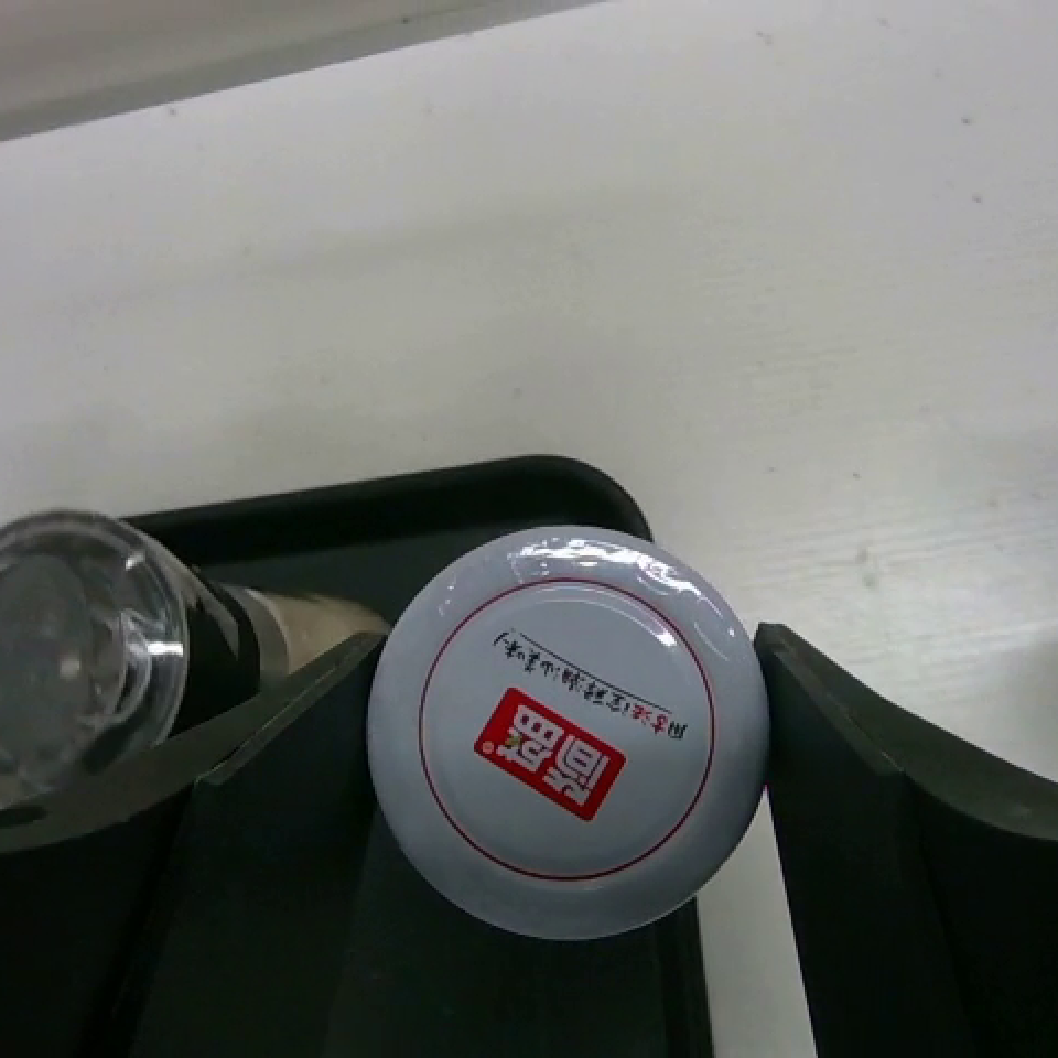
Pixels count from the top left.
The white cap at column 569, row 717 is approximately 5.9 centimeters in width.
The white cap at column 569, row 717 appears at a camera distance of 12.8 centimeters.
